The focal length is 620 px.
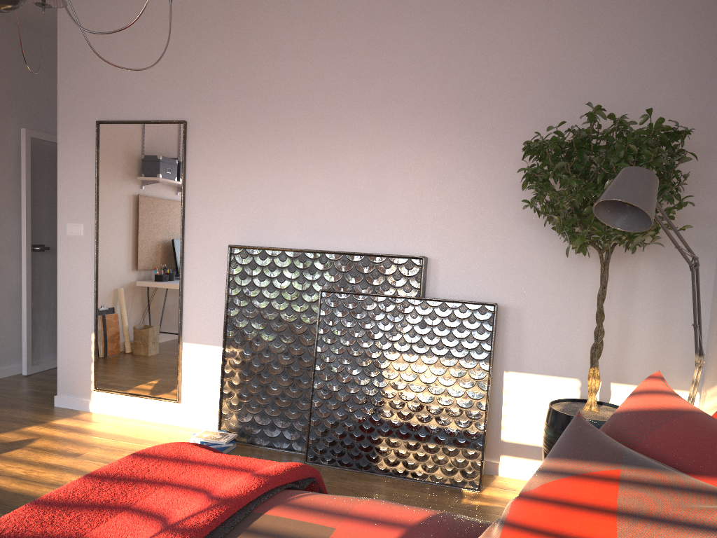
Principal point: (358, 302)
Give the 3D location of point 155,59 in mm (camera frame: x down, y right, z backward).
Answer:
(-1576, -1314, -4019)

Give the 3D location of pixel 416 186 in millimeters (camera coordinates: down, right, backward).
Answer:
(-675, 339, -3594)

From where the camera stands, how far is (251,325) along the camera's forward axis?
12.7ft

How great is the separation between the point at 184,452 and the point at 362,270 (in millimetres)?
1858

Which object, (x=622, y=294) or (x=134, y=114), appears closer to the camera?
(x=622, y=294)

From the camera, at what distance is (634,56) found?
3206mm

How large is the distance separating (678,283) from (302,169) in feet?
7.23

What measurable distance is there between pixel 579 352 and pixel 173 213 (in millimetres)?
2651

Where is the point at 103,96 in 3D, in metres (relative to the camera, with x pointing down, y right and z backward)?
(-1.38, -1.71, -4.15)

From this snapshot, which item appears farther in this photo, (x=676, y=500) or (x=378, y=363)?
(x=378, y=363)

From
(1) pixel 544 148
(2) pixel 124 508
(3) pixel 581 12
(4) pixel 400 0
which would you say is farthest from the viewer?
(4) pixel 400 0

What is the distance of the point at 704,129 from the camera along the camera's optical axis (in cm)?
314

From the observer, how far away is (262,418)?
152 inches

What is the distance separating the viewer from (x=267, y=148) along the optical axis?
385 centimetres

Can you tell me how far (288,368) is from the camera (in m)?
3.80

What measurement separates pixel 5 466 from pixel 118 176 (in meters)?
1.94

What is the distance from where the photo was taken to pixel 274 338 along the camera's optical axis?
12.5 feet

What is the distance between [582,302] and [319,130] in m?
1.82

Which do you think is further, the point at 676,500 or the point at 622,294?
the point at 622,294

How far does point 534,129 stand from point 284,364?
1.98 meters

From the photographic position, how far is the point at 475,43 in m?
3.43

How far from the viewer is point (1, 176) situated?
5.06 metres

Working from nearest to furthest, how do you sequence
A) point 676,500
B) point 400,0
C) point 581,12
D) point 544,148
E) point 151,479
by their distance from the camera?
1. point 676,500
2. point 151,479
3. point 544,148
4. point 581,12
5. point 400,0
